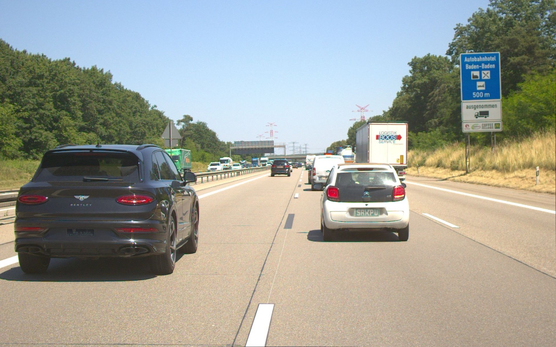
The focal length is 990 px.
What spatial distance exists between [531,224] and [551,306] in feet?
40.8

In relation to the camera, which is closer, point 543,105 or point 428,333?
point 428,333

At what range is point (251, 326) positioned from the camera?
8975 mm

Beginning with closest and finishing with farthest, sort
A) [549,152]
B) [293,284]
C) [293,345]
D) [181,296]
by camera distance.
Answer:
[293,345]
[181,296]
[293,284]
[549,152]

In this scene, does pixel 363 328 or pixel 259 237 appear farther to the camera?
pixel 259 237

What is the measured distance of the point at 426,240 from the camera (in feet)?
58.9

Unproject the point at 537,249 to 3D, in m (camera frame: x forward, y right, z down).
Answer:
(16.26, 4.28, 1.29)

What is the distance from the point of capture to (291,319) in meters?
9.27

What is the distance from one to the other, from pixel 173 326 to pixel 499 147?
72276 mm

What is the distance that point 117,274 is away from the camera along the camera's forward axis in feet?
36.2

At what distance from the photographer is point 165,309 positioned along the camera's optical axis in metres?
9.97

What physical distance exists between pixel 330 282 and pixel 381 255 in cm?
342

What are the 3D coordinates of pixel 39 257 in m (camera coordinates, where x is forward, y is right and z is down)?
(10.16, -2.42, 0.89)

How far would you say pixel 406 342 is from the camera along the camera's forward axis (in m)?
8.20

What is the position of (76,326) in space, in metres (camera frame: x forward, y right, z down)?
(8.93, -1.79, 1.40)

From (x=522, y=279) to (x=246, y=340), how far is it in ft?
17.2

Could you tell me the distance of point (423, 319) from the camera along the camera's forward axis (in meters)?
9.30

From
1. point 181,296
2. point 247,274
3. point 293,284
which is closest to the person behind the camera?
point 181,296

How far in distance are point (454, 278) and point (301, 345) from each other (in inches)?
193

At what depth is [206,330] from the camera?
8715 millimetres

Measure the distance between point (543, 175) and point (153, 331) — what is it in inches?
1825

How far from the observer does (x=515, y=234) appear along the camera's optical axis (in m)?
19.3

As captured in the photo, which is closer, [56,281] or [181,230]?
[56,281]
